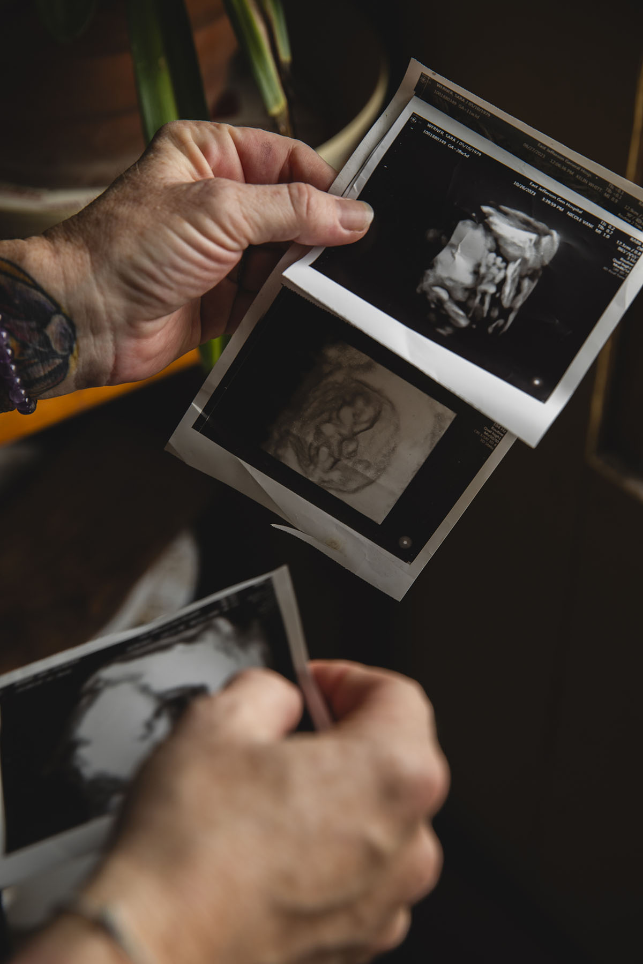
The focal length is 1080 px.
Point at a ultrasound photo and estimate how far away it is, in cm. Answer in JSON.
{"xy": [338, 429], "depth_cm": 40.6}
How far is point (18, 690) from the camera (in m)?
0.395
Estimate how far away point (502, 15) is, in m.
0.450
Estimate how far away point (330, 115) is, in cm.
50.2
